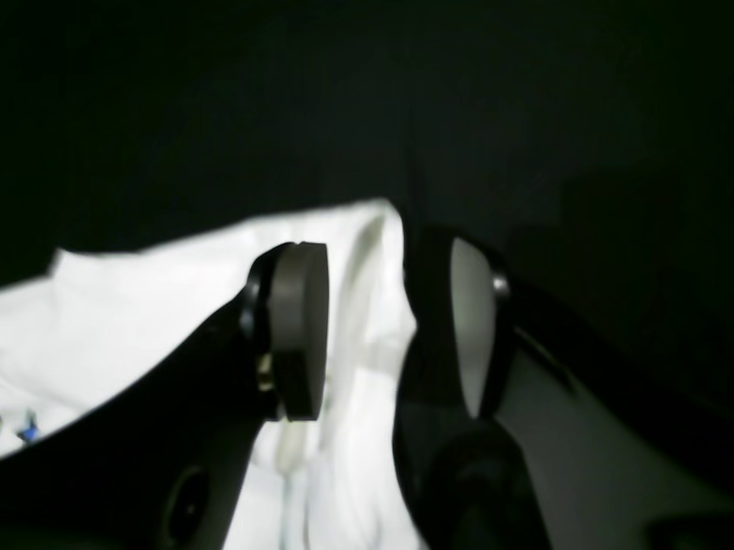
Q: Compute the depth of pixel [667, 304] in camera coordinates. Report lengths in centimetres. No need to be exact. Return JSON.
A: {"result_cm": 18}
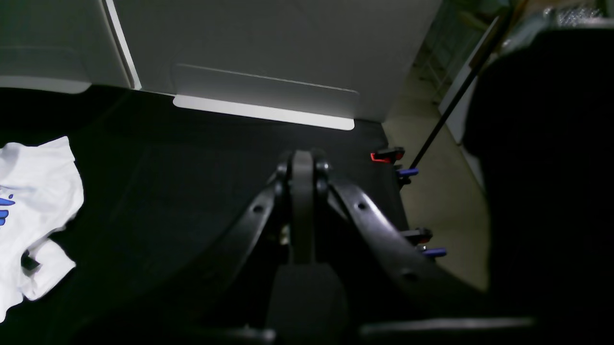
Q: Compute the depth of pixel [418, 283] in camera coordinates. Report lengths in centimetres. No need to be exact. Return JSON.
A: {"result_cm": 5}
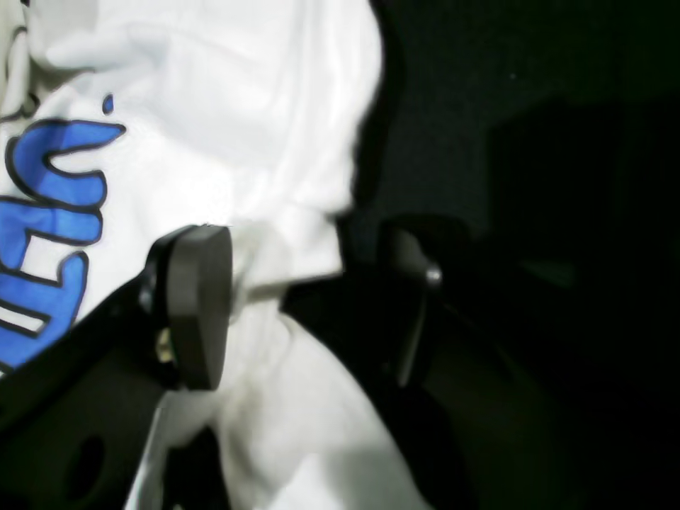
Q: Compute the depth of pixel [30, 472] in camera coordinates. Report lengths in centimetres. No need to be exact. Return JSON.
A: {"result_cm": 5}
